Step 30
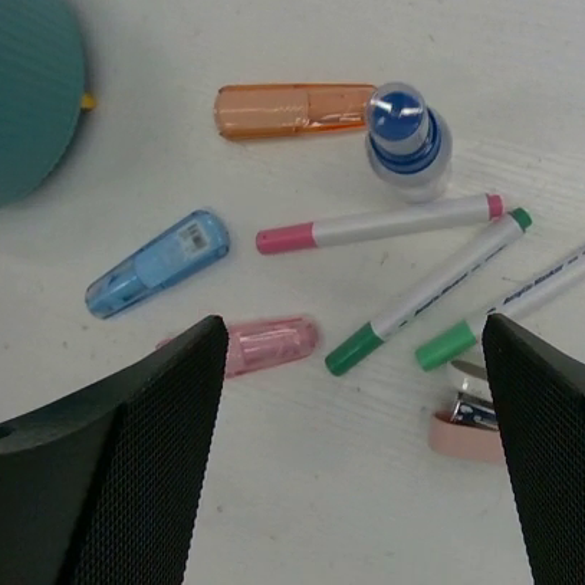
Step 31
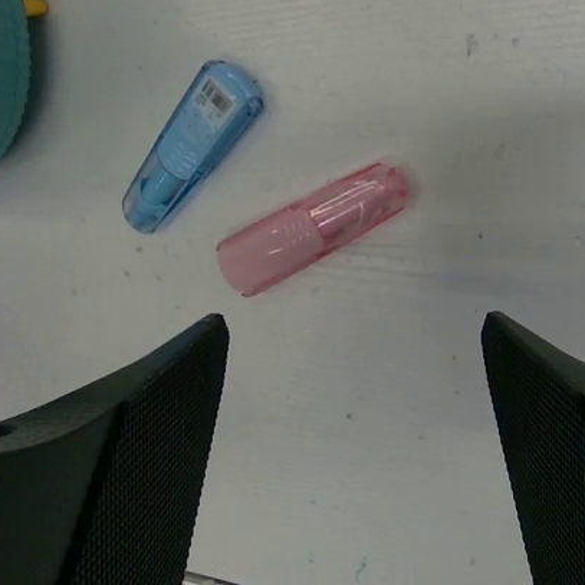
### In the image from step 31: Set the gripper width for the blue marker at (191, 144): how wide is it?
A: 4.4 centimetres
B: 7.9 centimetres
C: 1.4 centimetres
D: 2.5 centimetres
D: 2.5 centimetres

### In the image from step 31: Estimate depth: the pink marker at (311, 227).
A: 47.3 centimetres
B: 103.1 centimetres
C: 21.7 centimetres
C: 21.7 centimetres

